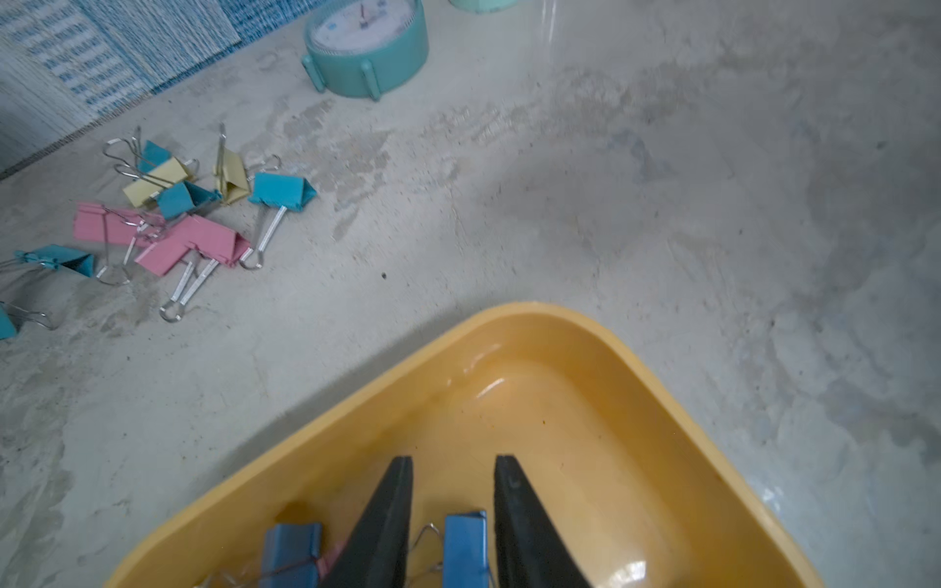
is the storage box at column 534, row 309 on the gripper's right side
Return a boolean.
True
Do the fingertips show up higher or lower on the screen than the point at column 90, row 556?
Higher
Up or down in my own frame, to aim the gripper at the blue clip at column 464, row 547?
down
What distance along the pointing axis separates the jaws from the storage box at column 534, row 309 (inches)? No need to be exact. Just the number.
2
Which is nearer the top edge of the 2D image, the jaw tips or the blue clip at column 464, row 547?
The jaw tips
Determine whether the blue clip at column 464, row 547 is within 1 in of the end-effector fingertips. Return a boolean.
False
